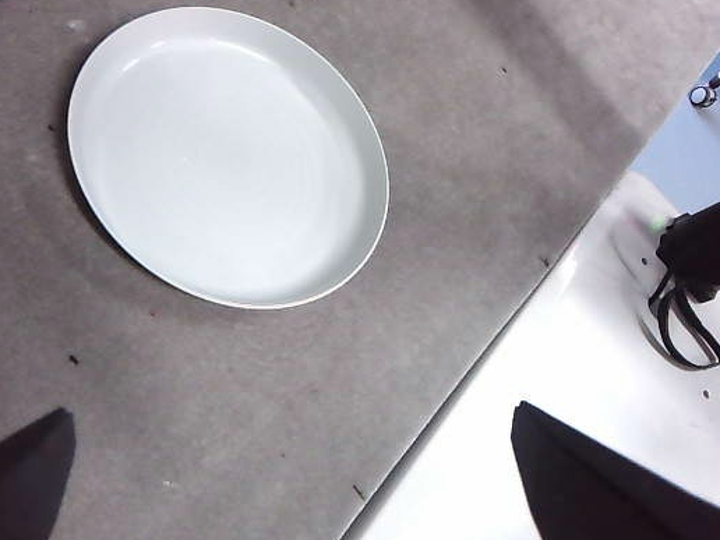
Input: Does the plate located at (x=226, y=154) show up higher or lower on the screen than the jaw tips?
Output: The plate located at (x=226, y=154) is higher in the picture.
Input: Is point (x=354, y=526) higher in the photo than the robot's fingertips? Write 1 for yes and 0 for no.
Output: 0.
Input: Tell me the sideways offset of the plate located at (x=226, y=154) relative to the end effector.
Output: 0.040 m left, more or less.
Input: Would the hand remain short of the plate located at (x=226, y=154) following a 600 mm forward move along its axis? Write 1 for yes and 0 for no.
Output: 0
